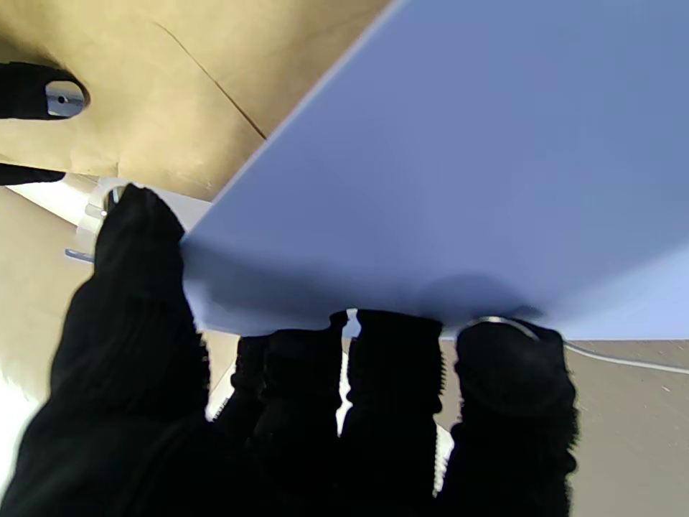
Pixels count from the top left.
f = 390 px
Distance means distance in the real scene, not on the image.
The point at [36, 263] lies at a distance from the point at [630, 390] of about 631 mm.
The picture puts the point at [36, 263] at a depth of 470 mm.
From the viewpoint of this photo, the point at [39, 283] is 456 mm away.
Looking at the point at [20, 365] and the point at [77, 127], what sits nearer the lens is the point at [77, 127].
